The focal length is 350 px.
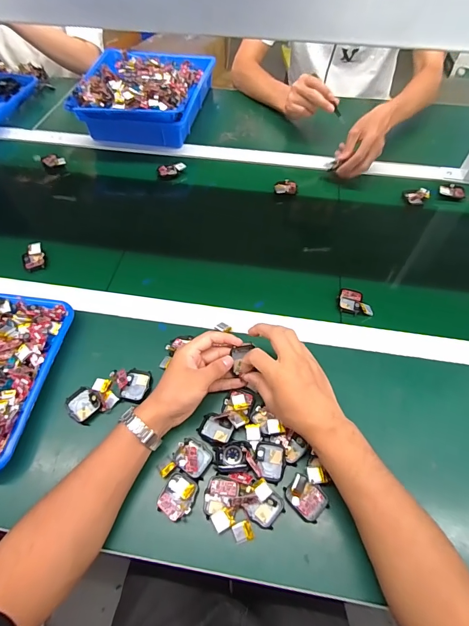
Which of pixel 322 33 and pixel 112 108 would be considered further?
pixel 112 108

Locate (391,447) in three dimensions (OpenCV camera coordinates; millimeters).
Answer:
(197, 168, 442)

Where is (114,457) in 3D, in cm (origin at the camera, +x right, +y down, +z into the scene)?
(-13.2, 15.9, 38.9)

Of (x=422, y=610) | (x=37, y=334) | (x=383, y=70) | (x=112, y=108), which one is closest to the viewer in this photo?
(x=422, y=610)

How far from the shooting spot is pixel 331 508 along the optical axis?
0.401 m

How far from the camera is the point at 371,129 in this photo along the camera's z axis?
67.5 cm

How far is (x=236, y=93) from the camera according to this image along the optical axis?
3.103 feet

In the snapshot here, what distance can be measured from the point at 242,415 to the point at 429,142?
762mm

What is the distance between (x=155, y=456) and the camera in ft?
1.424

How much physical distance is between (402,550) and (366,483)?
0.202 feet

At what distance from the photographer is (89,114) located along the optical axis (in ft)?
2.368

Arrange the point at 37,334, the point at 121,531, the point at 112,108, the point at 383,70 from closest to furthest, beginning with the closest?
the point at 121,531 → the point at 37,334 → the point at 112,108 → the point at 383,70

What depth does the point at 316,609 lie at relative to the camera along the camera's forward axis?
0.519m

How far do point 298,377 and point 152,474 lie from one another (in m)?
0.212

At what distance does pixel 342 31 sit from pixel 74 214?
46.41 inches

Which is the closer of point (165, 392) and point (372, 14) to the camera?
point (372, 14)

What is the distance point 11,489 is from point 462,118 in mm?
1014

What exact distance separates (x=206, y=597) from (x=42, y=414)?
0.363 m

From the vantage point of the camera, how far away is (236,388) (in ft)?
1.549

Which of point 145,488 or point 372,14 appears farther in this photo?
point 145,488

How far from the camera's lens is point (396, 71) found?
0.978 m

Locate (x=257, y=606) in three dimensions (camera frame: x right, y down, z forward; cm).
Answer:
(3.5, 44.2, 53.1)

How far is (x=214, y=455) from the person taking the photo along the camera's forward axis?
1.427ft
